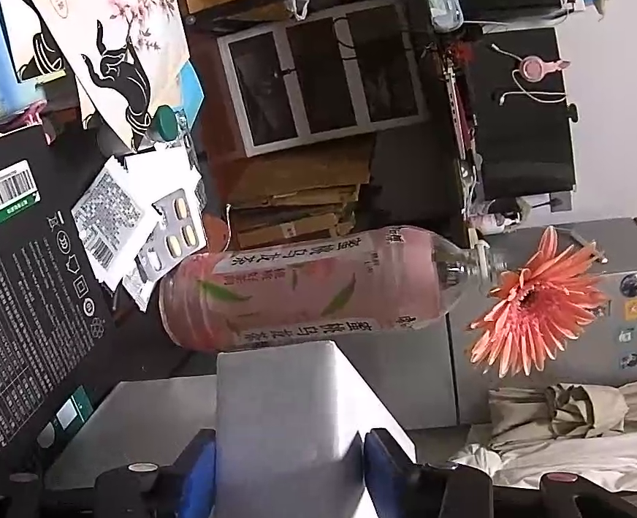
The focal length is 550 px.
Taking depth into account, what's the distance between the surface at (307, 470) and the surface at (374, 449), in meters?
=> Roughly 0.018 meters.
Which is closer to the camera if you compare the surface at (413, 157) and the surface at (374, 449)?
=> Looks like the surface at (374, 449).
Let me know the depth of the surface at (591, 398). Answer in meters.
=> Close to 1.377 meters.
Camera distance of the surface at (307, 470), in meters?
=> Looks like 0.125 meters.
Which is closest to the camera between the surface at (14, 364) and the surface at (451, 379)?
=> That's the surface at (14, 364).
